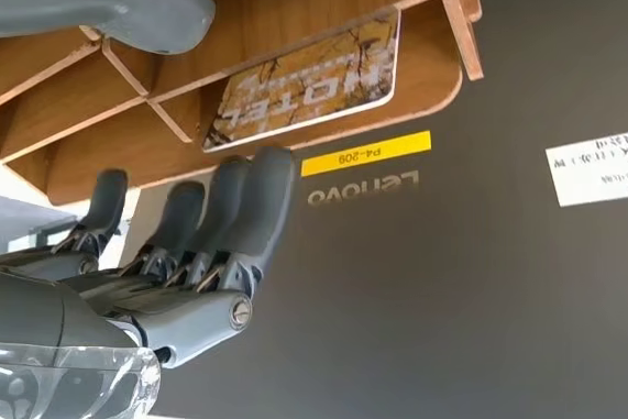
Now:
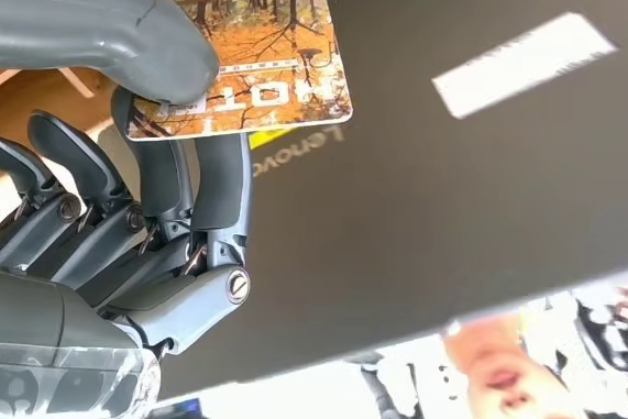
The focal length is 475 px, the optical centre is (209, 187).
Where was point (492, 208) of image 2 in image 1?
[578, 333]
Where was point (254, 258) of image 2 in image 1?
[295, 299]
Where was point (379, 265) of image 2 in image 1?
[427, 355]
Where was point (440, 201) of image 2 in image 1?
[516, 304]
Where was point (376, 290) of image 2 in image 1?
[417, 382]
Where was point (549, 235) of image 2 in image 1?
out of view
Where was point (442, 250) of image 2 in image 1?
[504, 363]
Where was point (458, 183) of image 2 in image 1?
[544, 288]
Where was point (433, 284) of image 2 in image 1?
[484, 399]
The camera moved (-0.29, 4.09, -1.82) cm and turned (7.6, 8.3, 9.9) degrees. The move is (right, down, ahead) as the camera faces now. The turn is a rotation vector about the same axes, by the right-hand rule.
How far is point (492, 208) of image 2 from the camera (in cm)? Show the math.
Same point in image 1: (578, 333)
Lens distortion: small
With the camera's turn undone = (578, 333) rotated by (-7.6, -8.3, -9.9) degrees = (513, 329)
Shift in y = 329 - 208 = 121 px
Pixels from centre = 329 - 187 = 142 px
Depth = (focal length × move down - pixels from centre × move ahead) / shift = (475 × 4.09 - 142 × (-1.82)) / 121 = (1942.75 - (-258.44)) / 121 = 2201.19 / 121 = 18.2 cm
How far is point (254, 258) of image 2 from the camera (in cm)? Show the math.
Same point in image 1: (295, 299)
Lens distortion: small
With the camera's turn undone = (295, 299) rotated by (-7.6, -8.3, -9.9) degrees = (251, 354)
Shift in y = 354 - 258 = 96 px
Pixels from centre = 354 - 187 = 167 px
Depth = (focal length × move down - pixels from centre × move ahead) / shift = (475 × 4.09 - 167 × (-1.82)) / 96 = (1942.75 - (-303.94)) / 96 = 2246.69 / 96 = 23.4 cm
